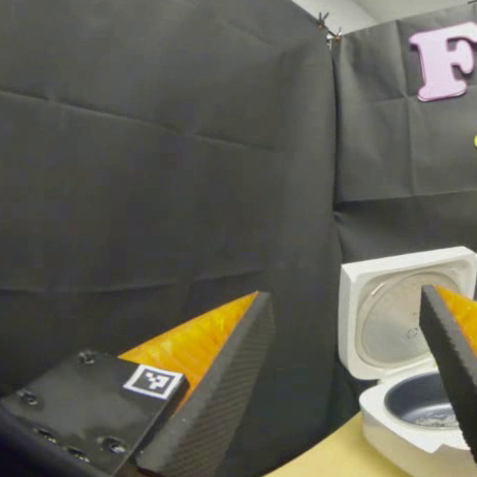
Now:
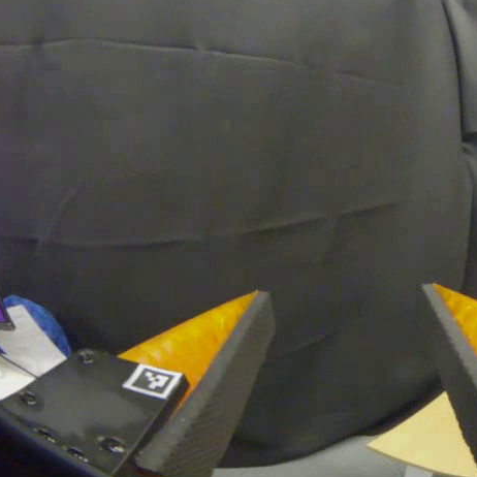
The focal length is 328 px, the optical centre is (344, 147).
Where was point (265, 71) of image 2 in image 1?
[116, 128]
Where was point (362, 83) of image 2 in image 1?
[223, 145]
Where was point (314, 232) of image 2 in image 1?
[159, 299]
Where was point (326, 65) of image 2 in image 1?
[184, 124]
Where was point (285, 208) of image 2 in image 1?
[127, 272]
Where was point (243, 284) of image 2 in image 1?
[89, 343]
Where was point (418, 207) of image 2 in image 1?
[279, 275]
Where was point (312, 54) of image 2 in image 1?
[170, 111]
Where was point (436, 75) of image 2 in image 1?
[310, 139]
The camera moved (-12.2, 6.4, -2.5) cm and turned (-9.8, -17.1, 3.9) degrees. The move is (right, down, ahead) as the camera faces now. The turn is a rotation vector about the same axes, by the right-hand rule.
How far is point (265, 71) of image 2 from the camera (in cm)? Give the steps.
Match in image 1: (116, 128)
Lens distortion: too large to triangulate
Depth by eye ≈ 69.3 cm
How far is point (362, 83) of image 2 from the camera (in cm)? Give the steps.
Match in image 1: (223, 145)
Lens distortion: too large to triangulate
Depth by eye ≈ 91.2 cm
